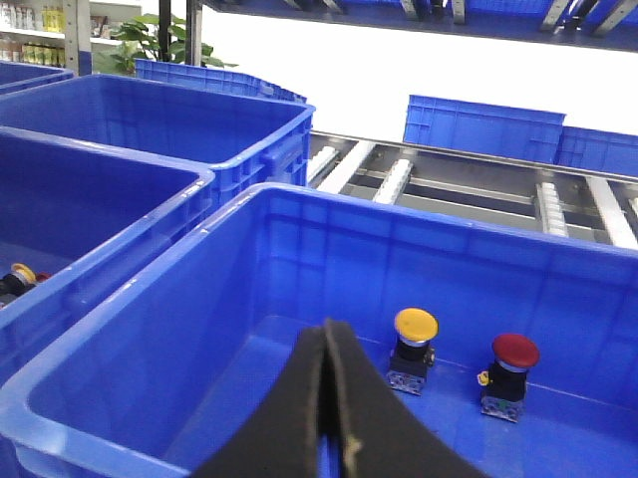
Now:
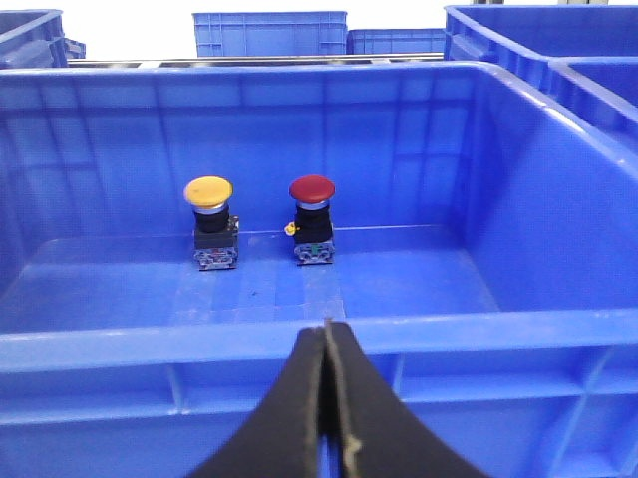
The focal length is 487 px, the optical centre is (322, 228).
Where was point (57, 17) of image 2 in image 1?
[310, 115]
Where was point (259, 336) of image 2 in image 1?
out of view
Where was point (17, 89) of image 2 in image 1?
[285, 201]
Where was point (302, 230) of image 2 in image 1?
[495, 384]
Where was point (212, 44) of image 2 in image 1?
[421, 124]
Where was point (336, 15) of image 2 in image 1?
[553, 116]
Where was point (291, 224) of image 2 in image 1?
[485, 373]
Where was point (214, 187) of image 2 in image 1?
[423, 324]
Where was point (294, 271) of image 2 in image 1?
[477, 419]
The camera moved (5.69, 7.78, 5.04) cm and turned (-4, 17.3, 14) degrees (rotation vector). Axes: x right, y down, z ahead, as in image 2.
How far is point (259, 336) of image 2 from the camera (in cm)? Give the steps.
Same point in image 1: out of view, so can't triangulate
Depth: about 14.5 cm
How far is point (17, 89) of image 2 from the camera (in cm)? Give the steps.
Same point in image 1: (285, 201)
Lens distortion: small
Corrected for the turn = (285, 201) rotated by (4, -17.3, -14) degrees = (119, 193)
Disparity in y = 193 - 89 = 104 px
Pixels from centre = 193 - 228 = -35 px
Depth = (focal length * move down - pixels from centre * move ahead) / disparity = (487 * 7.78 - (-35) * 5.04) / 104 = (3788.86 - (-176.4)) / 104 = 3965.26 / 104 = 38.1 cm
